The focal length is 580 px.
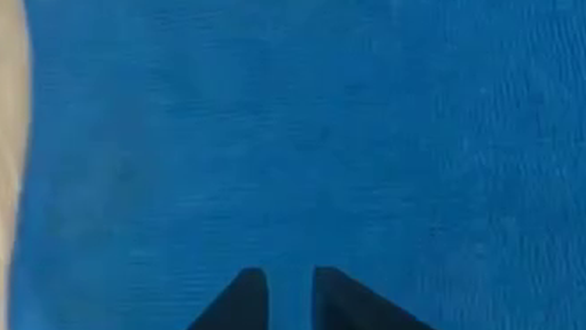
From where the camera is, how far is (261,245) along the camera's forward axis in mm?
145

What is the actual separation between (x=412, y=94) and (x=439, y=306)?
50 millimetres

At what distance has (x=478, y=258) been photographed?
0.133 meters

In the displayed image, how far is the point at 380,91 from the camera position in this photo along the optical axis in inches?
5.80

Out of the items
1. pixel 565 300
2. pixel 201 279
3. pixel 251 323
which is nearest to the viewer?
pixel 251 323

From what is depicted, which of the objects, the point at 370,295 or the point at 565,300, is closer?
the point at 370,295

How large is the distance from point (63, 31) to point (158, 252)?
7.7cm

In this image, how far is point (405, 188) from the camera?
0.461ft

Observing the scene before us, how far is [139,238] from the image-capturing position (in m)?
0.154

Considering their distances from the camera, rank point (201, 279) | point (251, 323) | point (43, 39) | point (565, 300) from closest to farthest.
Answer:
point (251, 323), point (565, 300), point (201, 279), point (43, 39)

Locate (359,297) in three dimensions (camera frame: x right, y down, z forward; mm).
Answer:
(10, 21, 92)

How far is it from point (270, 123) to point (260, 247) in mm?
32

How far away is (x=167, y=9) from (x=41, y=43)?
1.71 inches

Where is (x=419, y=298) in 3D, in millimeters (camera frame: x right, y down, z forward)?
(28, 30, 134)

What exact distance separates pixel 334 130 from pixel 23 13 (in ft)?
0.362

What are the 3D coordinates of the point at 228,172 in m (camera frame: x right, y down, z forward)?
(-0.017, 0.002, 0.152)

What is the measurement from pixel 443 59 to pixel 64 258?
0.114 m

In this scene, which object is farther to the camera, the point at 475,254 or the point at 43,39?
the point at 43,39

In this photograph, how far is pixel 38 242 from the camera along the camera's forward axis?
162 mm

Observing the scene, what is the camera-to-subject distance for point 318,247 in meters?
0.142

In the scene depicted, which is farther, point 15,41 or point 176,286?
point 15,41

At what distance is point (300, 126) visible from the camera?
0.150 meters

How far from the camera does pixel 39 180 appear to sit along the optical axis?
16.6cm
